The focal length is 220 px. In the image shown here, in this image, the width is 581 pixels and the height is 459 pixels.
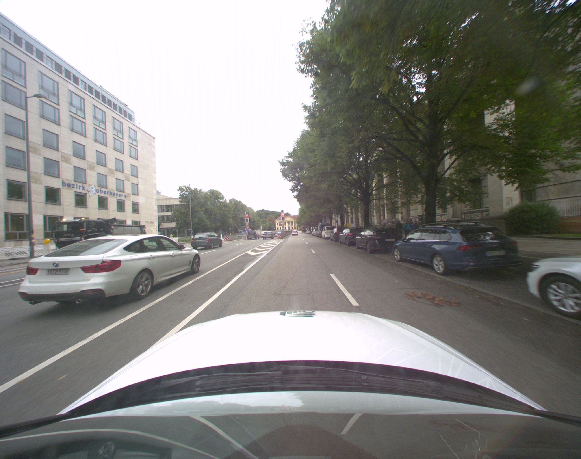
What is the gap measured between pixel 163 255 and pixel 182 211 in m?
62.2

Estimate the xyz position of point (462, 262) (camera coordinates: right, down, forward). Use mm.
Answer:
(4481, 914, 5809)

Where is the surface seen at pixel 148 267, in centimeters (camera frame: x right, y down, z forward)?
(-353, 95, 528)

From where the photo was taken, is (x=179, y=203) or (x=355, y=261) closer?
(x=355, y=261)

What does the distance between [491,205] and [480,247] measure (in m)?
15.3

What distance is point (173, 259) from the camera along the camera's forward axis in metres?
6.43

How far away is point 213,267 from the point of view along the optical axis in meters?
9.30

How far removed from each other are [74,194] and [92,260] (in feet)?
105

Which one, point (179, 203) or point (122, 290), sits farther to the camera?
point (179, 203)

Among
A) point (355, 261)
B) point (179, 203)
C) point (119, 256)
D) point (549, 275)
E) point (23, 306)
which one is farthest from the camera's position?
point (179, 203)

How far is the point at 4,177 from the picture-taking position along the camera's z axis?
65.0 ft

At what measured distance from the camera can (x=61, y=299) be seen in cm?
338

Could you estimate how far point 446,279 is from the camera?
20.0 feet

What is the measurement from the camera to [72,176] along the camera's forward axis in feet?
84.8

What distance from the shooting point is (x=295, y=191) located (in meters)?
20.7

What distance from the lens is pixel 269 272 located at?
7.73 meters

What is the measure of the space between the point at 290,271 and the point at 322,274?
4.05ft

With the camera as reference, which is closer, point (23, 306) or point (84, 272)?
point (23, 306)

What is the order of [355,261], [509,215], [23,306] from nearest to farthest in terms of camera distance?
[23,306] → [355,261] → [509,215]

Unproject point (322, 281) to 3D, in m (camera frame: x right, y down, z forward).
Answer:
(0.82, 1.53, 6.35)

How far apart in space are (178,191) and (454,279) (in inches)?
2765

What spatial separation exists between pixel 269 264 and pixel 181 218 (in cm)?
6012

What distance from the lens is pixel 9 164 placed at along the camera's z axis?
20.2 meters
